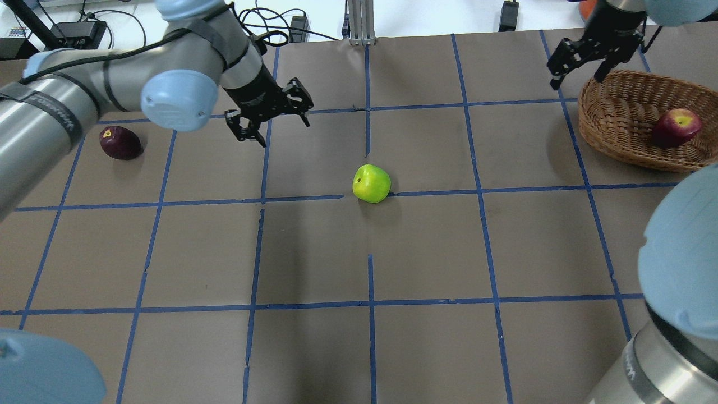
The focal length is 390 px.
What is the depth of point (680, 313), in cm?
25.5
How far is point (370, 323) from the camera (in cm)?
76.8
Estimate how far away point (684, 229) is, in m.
0.270
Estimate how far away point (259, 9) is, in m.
1.263
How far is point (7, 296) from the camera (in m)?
0.833
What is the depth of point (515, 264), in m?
0.803
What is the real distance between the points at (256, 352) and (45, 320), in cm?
44.9
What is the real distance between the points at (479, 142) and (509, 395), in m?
0.539
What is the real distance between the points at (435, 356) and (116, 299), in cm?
65.8
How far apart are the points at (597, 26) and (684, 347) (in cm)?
53.5
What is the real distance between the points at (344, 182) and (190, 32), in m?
0.496
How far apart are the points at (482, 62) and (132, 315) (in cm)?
101.0
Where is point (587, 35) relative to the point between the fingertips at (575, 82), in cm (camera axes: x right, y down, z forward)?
-4.0, -4.5, -10.7
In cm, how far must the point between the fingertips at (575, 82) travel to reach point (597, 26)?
14.5
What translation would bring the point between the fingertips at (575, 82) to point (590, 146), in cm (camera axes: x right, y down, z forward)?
11.4, 10.1, 14.7
